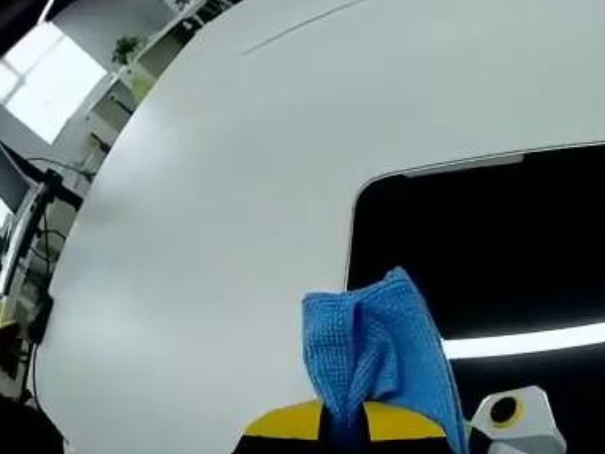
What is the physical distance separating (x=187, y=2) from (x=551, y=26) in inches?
186.89

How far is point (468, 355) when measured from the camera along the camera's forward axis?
0.361 feet

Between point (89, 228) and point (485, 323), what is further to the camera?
point (89, 228)

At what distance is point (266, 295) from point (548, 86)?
0.716 ft

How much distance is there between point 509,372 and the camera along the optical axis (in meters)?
0.097

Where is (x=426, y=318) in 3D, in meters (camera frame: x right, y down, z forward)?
(0.046, 0.034, 0.115)

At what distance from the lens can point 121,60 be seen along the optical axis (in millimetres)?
3569

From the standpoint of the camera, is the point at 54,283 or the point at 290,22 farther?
the point at 54,283

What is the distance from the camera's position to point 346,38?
12.20 inches

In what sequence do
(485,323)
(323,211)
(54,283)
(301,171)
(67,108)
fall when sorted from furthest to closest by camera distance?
1. (67,108)
2. (54,283)
3. (301,171)
4. (323,211)
5. (485,323)

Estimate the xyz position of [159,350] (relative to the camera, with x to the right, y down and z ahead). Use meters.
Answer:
(-0.109, 0.090, 0.221)

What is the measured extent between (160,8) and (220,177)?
227.88 inches

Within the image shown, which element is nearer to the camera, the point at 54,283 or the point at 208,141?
the point at 208,141

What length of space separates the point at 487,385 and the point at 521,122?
0.141 metres

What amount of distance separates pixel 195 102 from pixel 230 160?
22.9cm

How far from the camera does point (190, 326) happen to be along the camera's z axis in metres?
0.213

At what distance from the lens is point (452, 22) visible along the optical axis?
23.6 cm

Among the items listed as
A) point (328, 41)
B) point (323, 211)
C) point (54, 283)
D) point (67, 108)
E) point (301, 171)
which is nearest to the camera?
point (323, 211)

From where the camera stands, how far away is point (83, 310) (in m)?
0.353

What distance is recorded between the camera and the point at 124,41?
347.6 centimetres

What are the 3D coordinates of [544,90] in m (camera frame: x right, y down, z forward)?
(0.145, -0.088, 0.153)

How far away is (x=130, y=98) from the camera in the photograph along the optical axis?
13.430 feet

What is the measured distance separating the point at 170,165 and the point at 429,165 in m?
0.310
